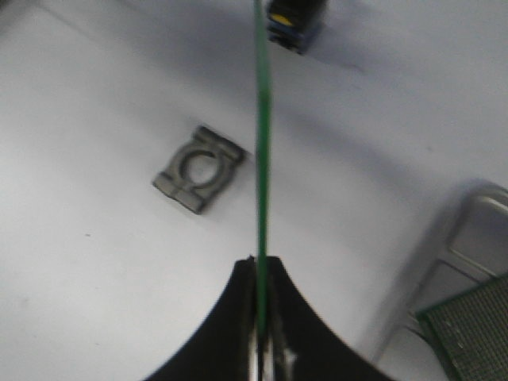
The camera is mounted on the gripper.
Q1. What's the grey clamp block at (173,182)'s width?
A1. 5.1 cm

